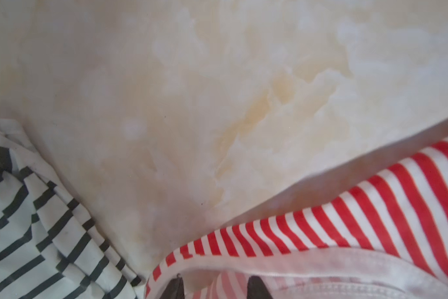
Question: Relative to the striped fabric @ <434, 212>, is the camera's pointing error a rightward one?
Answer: No.

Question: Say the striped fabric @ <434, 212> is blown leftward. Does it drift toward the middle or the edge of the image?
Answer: The middle.

